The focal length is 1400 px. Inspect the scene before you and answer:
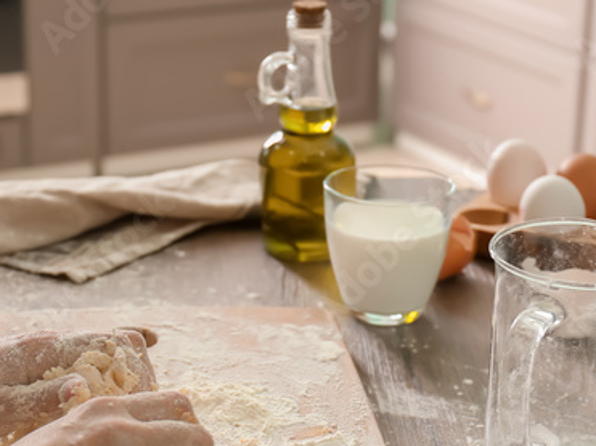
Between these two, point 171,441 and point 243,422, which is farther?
point 243,422

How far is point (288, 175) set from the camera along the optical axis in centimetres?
129

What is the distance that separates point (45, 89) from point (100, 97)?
154 mm

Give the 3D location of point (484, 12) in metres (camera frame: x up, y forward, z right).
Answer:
(0.53, 3.60, 0.47)

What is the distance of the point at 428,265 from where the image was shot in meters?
1.15

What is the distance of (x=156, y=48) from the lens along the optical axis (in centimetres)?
362

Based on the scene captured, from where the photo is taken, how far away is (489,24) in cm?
360

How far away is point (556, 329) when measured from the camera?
3.07 ft

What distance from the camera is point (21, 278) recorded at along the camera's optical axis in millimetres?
1253

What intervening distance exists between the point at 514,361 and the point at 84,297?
44 centimetres

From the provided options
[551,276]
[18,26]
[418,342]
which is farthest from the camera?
[18,26]

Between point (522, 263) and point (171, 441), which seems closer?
point (171, 441)

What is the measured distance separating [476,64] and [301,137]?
2.44 m

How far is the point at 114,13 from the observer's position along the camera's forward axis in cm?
352

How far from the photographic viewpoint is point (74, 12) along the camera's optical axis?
346 centimetres

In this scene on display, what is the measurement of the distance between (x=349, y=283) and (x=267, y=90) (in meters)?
0.23

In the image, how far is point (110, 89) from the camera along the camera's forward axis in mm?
3588

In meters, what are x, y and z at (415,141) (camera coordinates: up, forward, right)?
(0.23, 4.00, 0.33)

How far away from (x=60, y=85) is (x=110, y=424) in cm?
282

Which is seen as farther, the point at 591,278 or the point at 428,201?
the point at 428,201

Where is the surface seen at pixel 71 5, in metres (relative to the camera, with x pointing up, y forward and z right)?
(0.54, 3.45, -0.56)

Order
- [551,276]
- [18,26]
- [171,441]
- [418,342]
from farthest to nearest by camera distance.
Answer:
[18,26] > [418,342] > [551,276] > [171,441]

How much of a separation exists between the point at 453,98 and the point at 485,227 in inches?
98.7
